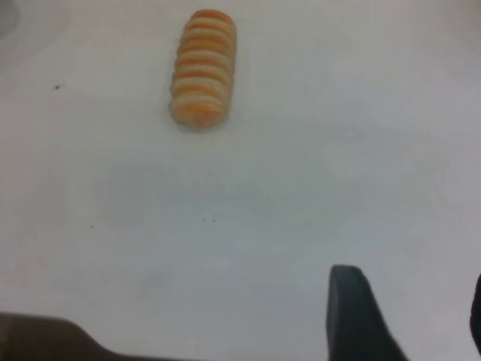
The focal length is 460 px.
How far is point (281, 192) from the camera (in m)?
0.467
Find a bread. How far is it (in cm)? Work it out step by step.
Pixel: (203, 78)
Edges: (175, 64), (233, 72)
Apparent span = sqrt((233 - 175)^2 + (72 - 64)^2) = 59 px
Real span ≈ 6.3 cm
Depth = focal length * real span / apparent span = 460 * 6.3 / 59 = 49.1 cm
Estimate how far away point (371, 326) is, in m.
0.094
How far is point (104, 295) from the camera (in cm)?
41.6
